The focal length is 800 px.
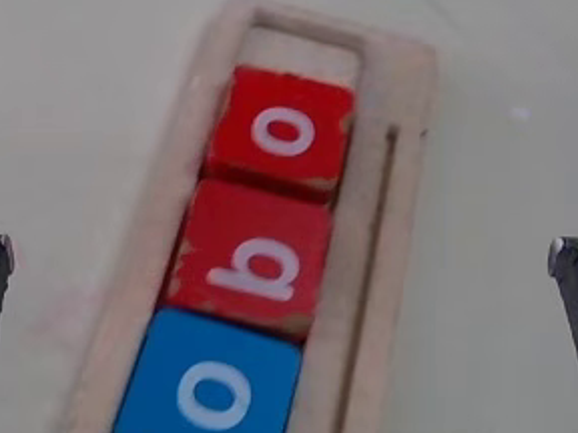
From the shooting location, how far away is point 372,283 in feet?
0.59

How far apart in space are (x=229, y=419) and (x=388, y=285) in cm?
5.0

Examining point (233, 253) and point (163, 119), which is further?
point (163, 119)

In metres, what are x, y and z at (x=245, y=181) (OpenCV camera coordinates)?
(-0.010, -0.008, 0.183)

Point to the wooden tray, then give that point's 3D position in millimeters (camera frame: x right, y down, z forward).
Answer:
(402, 127), at (28, -23, 206)

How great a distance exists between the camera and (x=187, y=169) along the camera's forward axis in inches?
7.43

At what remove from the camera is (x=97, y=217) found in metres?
0.18

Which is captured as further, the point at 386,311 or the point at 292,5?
the point at 292,5

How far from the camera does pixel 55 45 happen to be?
0.668 feet

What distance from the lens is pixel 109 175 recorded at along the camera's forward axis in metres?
0.19

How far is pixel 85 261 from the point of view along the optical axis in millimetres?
176

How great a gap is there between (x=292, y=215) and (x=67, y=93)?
6.8 cm

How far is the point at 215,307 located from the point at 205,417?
23mm

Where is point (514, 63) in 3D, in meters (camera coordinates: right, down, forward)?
(0.063, -0.043, 0.229)

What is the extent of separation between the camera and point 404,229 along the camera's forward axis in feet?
0.63

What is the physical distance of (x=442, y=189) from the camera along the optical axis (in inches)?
7.97

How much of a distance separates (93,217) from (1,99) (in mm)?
41

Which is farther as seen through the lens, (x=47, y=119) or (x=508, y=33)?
(x=508, y=33)
